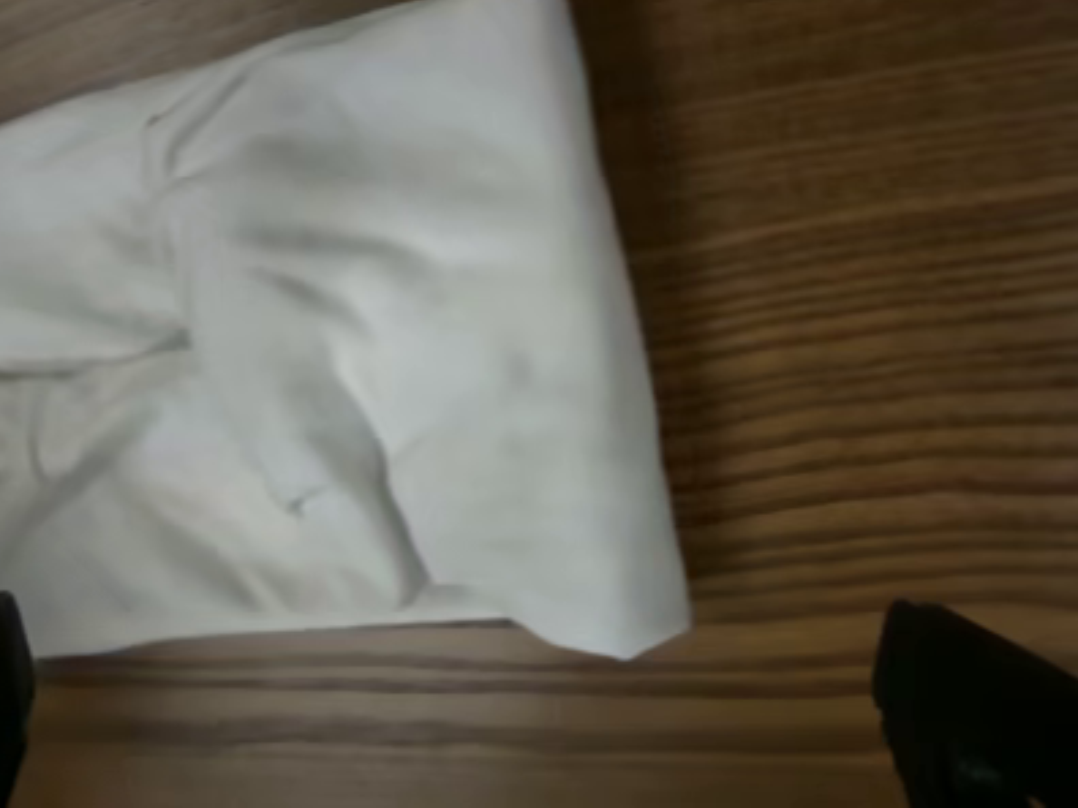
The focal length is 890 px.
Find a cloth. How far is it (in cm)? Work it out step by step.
Location: (181, 368)
Edges: (61, 104), (213, 632)
Size in the image = √((213 - 61)² + (632 - 104)²) = 549 px
True size ≈ 17.5 cm
Depth = focal length · true size / size in the image = 890 · 17.5 / 549 = 28.4 cm
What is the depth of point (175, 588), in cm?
29.6
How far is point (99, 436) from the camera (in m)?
0.27
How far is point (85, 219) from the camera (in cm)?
26.6
